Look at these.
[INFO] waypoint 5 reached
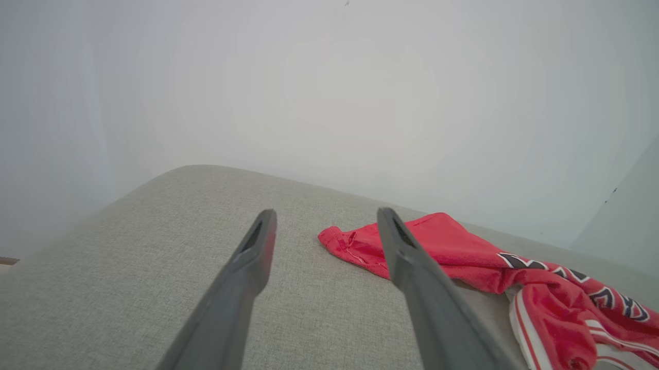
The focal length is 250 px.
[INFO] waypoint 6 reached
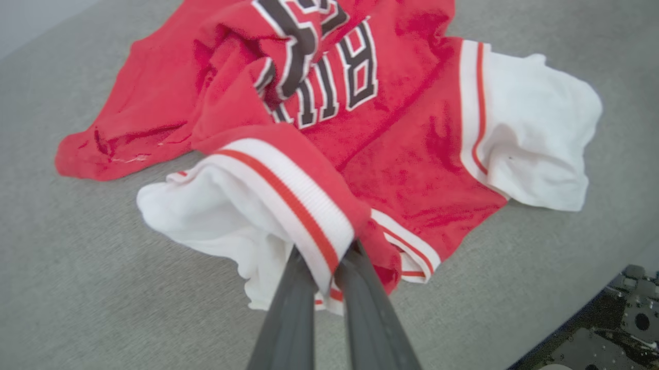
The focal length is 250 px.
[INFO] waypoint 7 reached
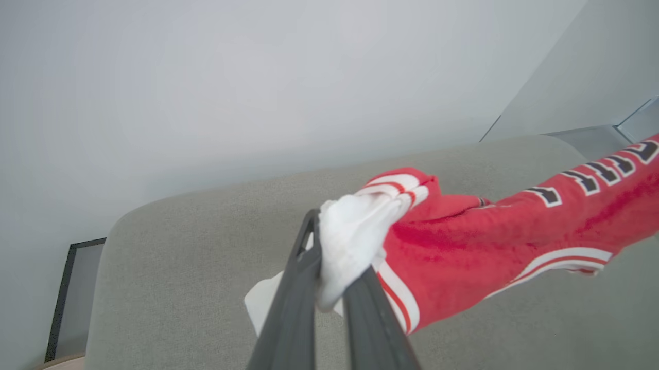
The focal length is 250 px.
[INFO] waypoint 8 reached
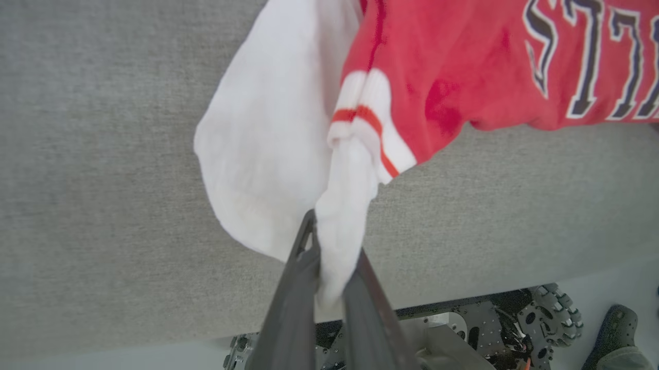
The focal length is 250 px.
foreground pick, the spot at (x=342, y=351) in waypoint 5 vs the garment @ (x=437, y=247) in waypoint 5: the spot at (x=342, y=351) in waypoint 5
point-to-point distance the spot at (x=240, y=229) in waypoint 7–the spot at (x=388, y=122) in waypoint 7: 41.1 centimeters
